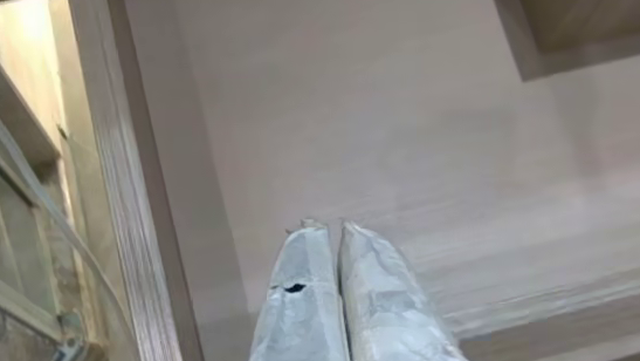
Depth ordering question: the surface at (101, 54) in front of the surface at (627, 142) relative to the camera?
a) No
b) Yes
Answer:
b
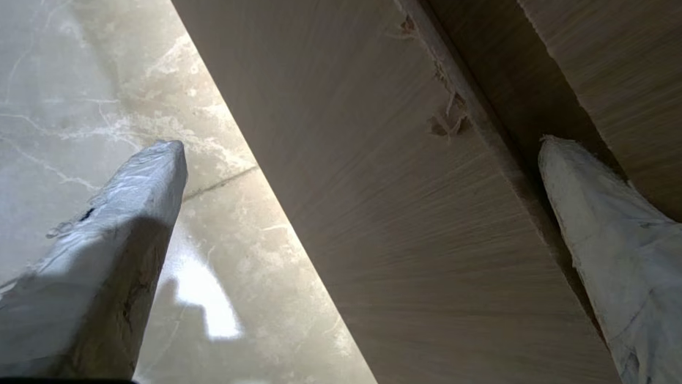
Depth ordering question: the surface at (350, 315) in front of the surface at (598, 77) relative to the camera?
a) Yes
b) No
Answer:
b
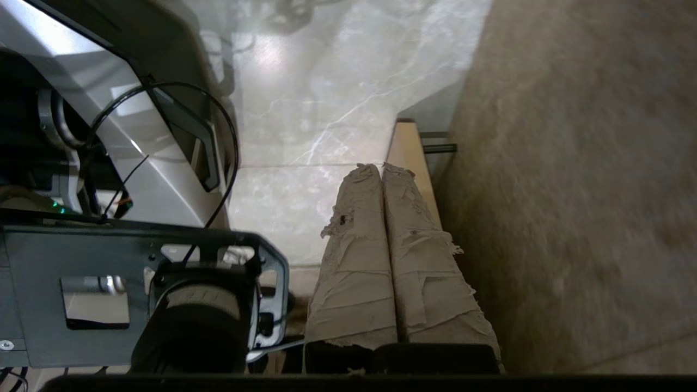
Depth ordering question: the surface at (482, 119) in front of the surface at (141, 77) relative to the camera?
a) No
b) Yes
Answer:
a
